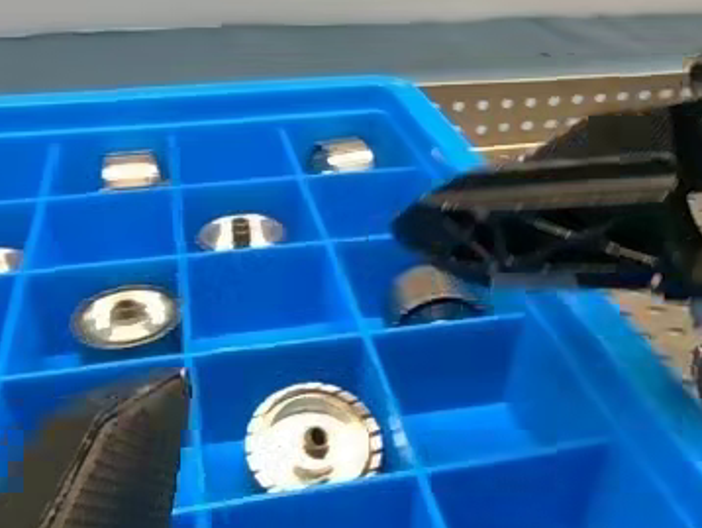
Depth of the roller near (428, 295) from the viewer? I'd estimate 9.7 in.
Give me the depth of the spot at (624, 397). Approximately 7.5 in.
Tell me the distance from the camera to the spot at (561, 50). It's about 24.9 in away.
Looking at this photo, what's the depth of the spot at (206, 154)? Its depth is about 13.3 in.
Please report the distance between the lens and the spot at (100, 177). That's 12.8 in.
depth of the spot at (448, 315) It's 9.6 in away.
